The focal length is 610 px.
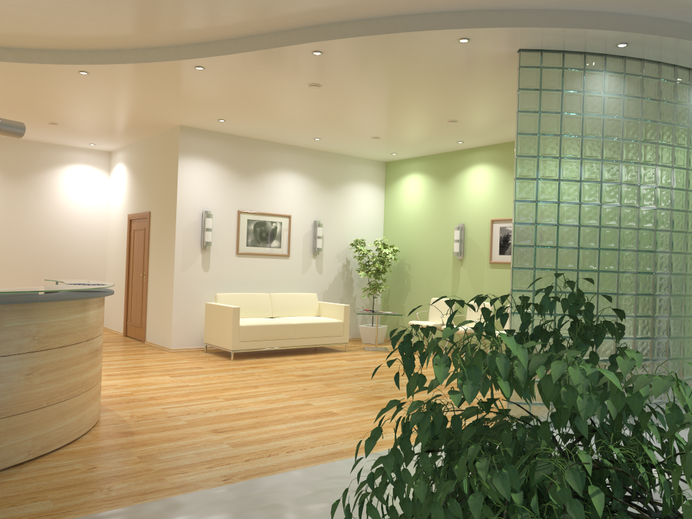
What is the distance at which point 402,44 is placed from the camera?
537 cm

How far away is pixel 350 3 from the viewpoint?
16.1 ft

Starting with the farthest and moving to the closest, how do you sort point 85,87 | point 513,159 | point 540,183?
point 513,159 → point 85,87 → point 540,183

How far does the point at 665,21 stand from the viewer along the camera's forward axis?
499 cm

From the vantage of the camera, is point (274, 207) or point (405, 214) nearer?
point (274, 207)

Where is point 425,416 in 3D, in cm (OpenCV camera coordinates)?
(8, 16, 60)

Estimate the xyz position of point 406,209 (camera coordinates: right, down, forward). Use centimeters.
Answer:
(110, -91, 1099)

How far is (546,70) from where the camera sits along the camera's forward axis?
5.40 meters

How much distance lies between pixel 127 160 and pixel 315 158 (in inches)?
131

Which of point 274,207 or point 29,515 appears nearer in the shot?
point 29,515

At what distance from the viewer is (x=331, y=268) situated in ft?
35.2

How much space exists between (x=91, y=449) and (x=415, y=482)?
436 cm

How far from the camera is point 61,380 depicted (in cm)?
425

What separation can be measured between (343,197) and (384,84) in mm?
4397

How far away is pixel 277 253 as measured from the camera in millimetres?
10013

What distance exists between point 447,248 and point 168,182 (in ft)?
15.2

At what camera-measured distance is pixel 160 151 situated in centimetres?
950

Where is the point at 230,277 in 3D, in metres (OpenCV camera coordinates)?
(-1.81, 0.28, 9.49)

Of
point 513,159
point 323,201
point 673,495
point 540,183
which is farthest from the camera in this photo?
point 323,201

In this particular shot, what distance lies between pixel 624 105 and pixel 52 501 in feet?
17.7

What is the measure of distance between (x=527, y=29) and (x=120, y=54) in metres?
4.00

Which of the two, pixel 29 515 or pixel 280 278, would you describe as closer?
pixel 29 515

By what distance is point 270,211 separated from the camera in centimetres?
991
